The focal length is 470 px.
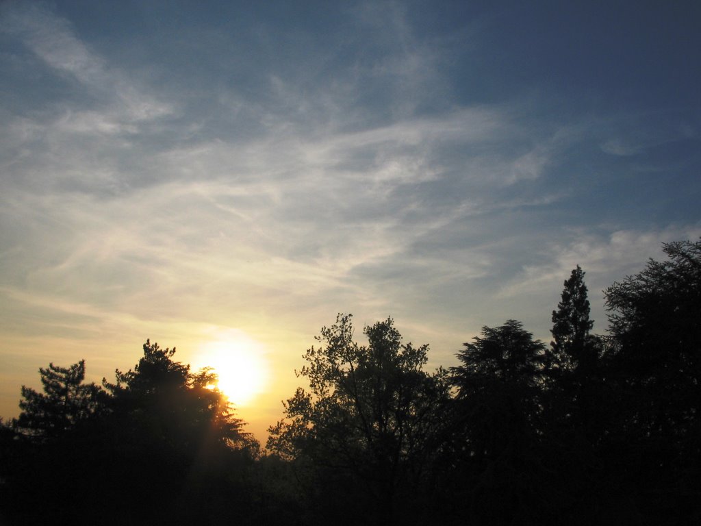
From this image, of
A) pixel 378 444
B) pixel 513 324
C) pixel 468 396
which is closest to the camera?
pixel 468 396

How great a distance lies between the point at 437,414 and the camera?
28.4 m

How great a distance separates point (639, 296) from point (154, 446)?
4266cm

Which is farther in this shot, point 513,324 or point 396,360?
point 513,324

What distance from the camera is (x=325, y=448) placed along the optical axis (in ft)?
115

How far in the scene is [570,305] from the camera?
4941 cm

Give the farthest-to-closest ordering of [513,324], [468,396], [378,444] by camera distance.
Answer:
1. [513,324]
2. [378,444]
3. [468,396]

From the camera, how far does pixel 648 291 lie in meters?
20.3

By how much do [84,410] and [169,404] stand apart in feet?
38.1

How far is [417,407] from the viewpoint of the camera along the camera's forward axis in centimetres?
3622

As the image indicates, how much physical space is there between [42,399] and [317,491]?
28178mm

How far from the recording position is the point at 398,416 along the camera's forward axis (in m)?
35.7

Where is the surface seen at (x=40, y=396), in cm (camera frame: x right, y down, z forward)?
(-2968, 1276, 4547)

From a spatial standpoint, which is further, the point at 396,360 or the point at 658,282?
the point at 396,360

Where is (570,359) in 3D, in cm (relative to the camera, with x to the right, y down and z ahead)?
(2186, 962, 4712)

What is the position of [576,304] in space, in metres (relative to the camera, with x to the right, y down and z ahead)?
(23.41, 4.30, 49.25)

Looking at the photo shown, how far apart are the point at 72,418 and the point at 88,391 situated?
2.88m

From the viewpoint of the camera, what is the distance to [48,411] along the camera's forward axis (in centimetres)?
4475

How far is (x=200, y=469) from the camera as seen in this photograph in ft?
167

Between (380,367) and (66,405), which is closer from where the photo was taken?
(380,367)

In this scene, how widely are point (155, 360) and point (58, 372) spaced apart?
46.4ft

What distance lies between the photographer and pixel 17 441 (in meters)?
43.5

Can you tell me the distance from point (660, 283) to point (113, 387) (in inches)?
2091
